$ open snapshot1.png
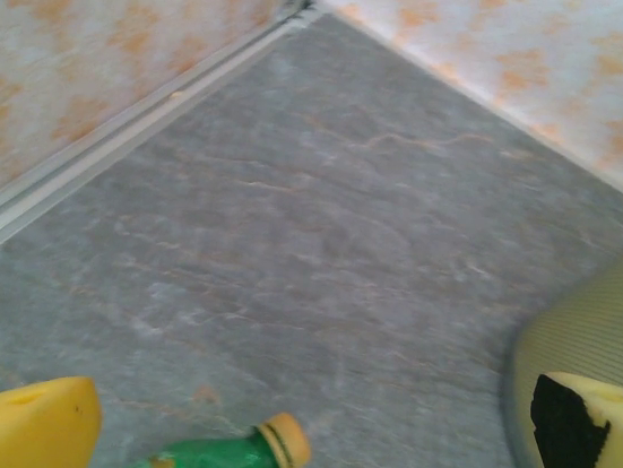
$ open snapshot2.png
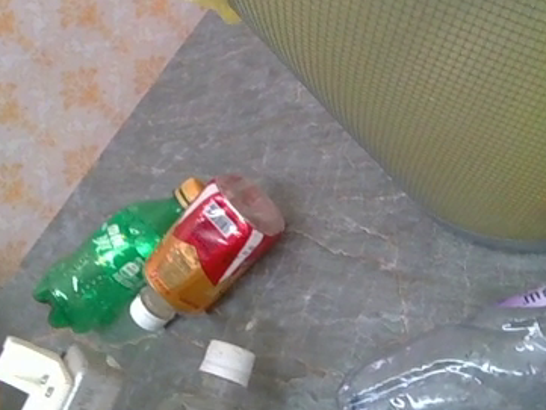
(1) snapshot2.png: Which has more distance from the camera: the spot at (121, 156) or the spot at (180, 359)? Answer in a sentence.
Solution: Of the pair the spot at (180, 359) and the spot at (121, 156), the one farther out is the spot at (121, 156).
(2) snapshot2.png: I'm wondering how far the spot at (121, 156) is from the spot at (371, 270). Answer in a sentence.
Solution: As the crow flies, the spot at (371, 270) to the spot at (121, 156) is 34.5 centimeters.
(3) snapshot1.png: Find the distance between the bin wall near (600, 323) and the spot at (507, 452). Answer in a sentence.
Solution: Taking depth into account, the bin wall near (600, 323) and the spot at (507, 452) are 11.6 centimeters apart.
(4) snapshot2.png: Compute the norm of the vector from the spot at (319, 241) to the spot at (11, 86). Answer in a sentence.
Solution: The real-world distance between the spot at (319, 241) and the spot at (11, 86) is approximately 42.2 centimeters.
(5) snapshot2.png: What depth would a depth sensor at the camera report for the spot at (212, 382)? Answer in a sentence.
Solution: The spot at (212, 382) lies at roughly 35.5 centimeters from the camera.
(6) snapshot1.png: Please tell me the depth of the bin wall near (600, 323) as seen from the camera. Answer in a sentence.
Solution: From the lens, the bin wall near (600, 323) is about 25.0 centimeters away.
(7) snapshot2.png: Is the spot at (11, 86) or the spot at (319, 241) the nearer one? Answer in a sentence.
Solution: Of the spot at (11, 86) and the spot at (319, 241), nearest the camera position is the spot at (319, 241).
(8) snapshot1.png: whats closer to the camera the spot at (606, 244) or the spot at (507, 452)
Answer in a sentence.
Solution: Checking the spot at (606, 244) against the spot at (507, 452), the one with less depth is the spot at (507, 452).
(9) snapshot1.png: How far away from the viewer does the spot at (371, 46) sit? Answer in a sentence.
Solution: Along the camera's viewing axis, the spot at (371, 46) is 52.1 centimeters out.
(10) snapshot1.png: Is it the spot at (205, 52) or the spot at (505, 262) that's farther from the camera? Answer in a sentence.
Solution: Comparing the spot at (505, 262) and the spot at (205, 52), the more distant object is the spot at (205, 52).
